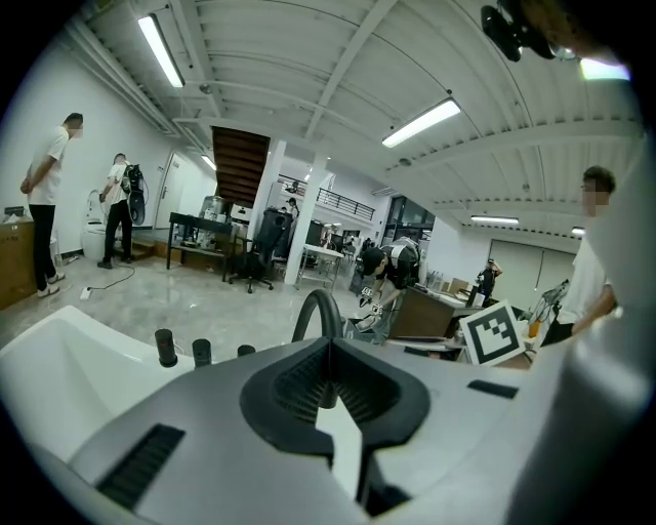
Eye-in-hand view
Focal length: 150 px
(1) Which of the two, pixel column 257, row 239 or pixel column 226, row 253, is further from the camera?
Solution: pixel column 257, row 239
(2) Which of the two, pixel column 240, row 286 or pixel column 381, row 176, is further from the camera?
Solution: pixel column 381, row 176
(3) Which of the two, pixel column 427, row 174 or pixel column 195, row 257, is further from the camera?
Solution: pixel column 427, row 174
(4) What is the depth value of pixel column 236, row 279?
Solution: around 2.38 metres
